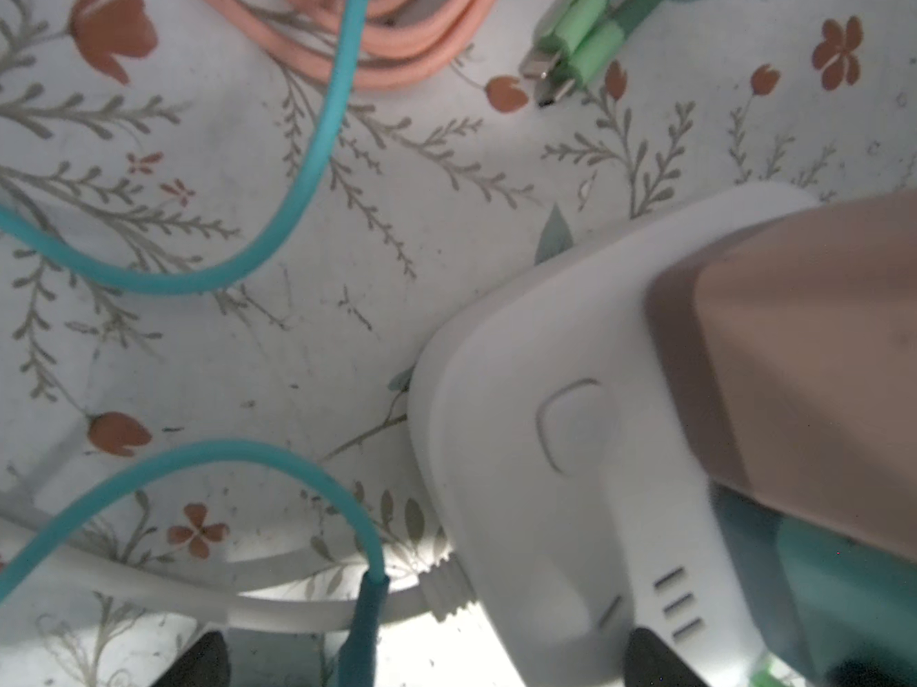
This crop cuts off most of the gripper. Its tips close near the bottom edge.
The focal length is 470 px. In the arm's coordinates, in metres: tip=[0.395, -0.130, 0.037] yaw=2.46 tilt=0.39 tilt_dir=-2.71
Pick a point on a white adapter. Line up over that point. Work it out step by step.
White adapter: at (568, 483)
Where the gripper would land: (402, 597)
Gap right in the picture: about 0.028 m
Gap up in the picture: about 0.035 m
Picture right, in the arm's axes = (cos(yaw), sin(yaw)) = (cos(2.46), sin(2.46)) = (-0.777, 0.630)
Picture up, in the arm's axes = (-sin(yaw), cos(yaw)) = (-0.630, -0.777)
Move = gap right * picture right + gap up * picture up = 0.028 * (-0.777, 0.630) + 0.035 * (-0.630, -0.777) = (-0.044, -0.010) m
Target = tip + move = (0.395, -0.130) + (-0.044, -0.010) = (0.351, -0.140) m
Distance to move = sqrt((-0.044)^2 + (-0.010)^2) = 0.045 m
Lined up before moving (within 0.02 m)? 0.045 >= 0.02, so no
